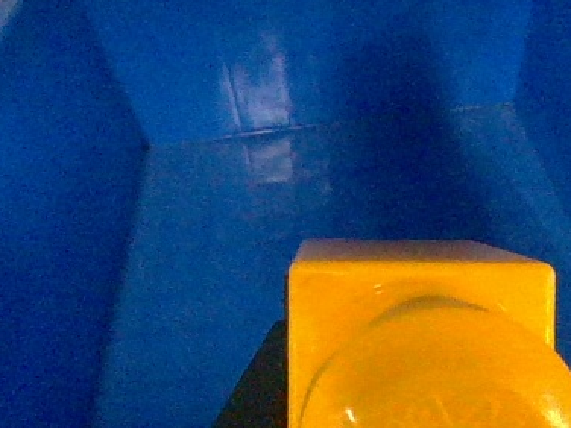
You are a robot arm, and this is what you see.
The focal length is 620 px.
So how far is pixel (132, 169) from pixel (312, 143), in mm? Around 142 mm.
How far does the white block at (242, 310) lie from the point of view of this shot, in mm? Not in view.
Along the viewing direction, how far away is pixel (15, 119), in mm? Around 330 mm.
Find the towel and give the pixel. Not in this picture.
